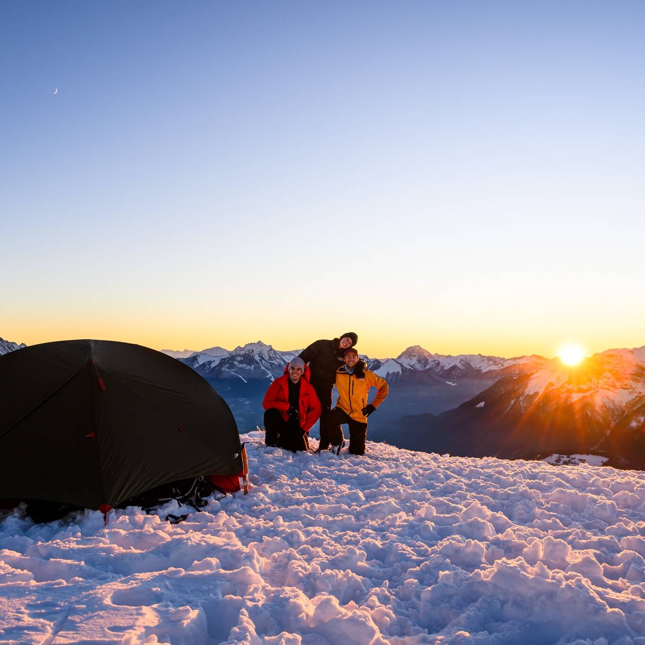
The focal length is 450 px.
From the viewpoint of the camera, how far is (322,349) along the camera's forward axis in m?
11.2

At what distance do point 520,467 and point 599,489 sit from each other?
6.63 ft

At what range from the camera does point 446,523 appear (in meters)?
5.45

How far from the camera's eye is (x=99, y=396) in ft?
19.7

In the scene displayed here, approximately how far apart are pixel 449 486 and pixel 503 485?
88 centimetres

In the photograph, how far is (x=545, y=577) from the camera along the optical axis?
3754mm

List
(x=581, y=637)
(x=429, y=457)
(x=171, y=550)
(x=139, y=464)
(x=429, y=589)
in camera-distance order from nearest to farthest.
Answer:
(x=581, y=637)
(x=429, y=589)
(x=171, y=550)
(x=139, y=464)
(x=429, y=457)

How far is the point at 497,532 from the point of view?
515cm

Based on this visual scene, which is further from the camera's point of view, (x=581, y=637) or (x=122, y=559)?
(x=122, y=559)

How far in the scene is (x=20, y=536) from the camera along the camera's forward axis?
468 cm

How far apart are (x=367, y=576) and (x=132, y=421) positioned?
3.71 metres

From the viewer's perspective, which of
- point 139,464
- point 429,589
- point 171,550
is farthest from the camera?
point 139,464

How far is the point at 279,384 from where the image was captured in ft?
32.5

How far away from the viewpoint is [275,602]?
137 inches

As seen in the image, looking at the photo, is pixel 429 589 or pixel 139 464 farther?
pixel 139 464

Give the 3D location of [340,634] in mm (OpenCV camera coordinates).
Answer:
(123, 2135, 3096)

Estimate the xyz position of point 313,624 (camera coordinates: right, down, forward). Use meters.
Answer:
(-0.06, 2.14, 3.20)

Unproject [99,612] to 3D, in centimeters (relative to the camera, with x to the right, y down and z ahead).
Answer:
(-152, 198, 309)

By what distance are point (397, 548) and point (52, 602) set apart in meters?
3.07

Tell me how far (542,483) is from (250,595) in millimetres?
5348

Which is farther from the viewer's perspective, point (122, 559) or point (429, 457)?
point (429, 457)

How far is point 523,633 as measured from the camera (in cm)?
323

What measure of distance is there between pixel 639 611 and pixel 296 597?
257cm
